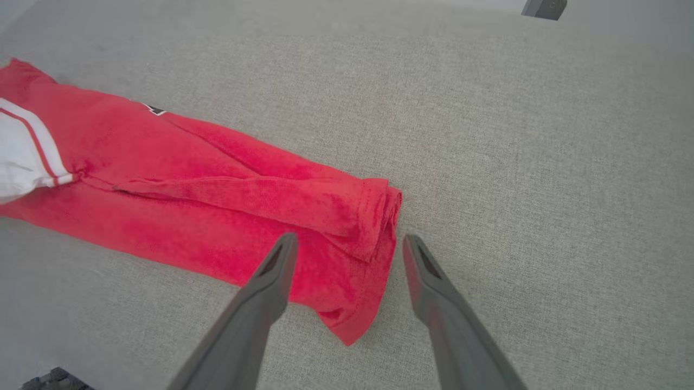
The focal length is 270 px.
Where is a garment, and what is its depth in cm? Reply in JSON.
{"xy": [217, 190], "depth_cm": 19.6}
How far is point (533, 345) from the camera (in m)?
0.171
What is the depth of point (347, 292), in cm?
17.2
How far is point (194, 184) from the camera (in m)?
0.201
